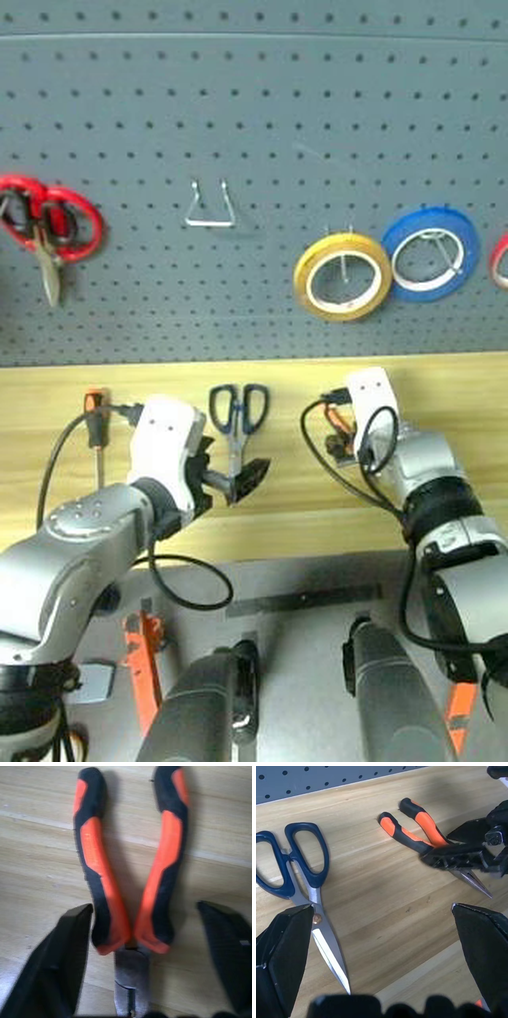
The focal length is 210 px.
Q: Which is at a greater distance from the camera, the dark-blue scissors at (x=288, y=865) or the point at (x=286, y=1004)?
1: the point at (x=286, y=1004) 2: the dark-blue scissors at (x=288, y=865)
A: 2
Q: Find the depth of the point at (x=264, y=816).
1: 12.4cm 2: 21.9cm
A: 2
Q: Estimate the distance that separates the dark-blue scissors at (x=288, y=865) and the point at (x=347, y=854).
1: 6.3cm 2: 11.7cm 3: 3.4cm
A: 1
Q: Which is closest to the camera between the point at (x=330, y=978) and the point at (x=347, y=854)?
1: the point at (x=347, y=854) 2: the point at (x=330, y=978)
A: 2
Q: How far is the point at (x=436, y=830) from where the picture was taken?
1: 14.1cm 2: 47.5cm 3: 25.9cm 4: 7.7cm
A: 3
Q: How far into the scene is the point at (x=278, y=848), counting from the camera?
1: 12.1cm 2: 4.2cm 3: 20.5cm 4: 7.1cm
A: 3
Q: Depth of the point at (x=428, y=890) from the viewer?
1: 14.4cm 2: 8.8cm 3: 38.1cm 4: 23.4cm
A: 4
